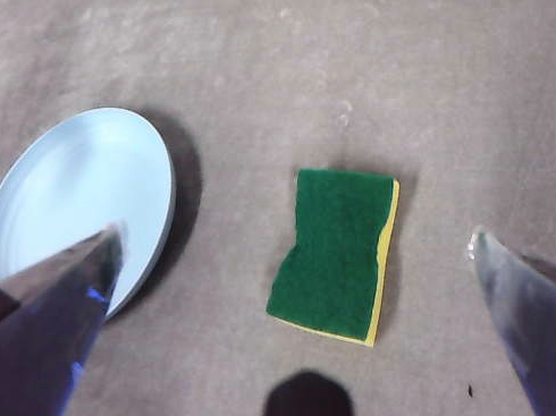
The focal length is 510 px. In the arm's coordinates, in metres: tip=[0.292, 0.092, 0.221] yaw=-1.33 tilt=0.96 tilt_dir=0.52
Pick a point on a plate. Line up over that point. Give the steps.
Plate: pixel (77, 205)
Spot straight below the gripper: (423, 359)
Offset right in the image ≈ -0.287 m
Offset up in the image ≈ 0.136 m
Image right, in the arm's axes = (cos(yaw), sin(yaw)) = (cos(-1.33), sin(-1.33)) = (0.238, -0.971)
Image up, in the arm's axes = (-sin(yaw), cos(yaw)) = (0.971, 0.238)
Move = offset right · image right + offset up · image up = -0.287 · (0.238, -0.971) + 0.136 · (0.971, 0.238) = (0.064, 0.311) m
Goal = tip + move = (0.292, 0.092) + (0.064, 0.311) = (0.356, 0.403) m
Distance to move = √(0.064² + 0.311²) = 0.318 m
Lined up before moving (within 0.02 m)? 0.318 ≥ 0.02, so no
